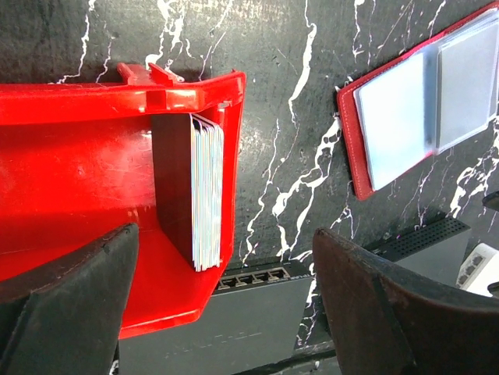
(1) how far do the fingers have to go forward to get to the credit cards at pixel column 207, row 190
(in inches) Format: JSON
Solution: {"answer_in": 1.1}
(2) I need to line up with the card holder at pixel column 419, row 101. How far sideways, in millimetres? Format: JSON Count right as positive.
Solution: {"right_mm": 152}
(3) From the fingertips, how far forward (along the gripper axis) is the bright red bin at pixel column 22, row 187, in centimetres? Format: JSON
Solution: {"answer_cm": 4.1}
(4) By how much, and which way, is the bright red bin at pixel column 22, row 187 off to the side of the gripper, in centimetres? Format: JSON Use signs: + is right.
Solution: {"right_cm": -11.6}
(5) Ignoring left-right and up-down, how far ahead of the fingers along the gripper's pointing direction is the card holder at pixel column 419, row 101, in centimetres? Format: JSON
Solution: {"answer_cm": 13.9}
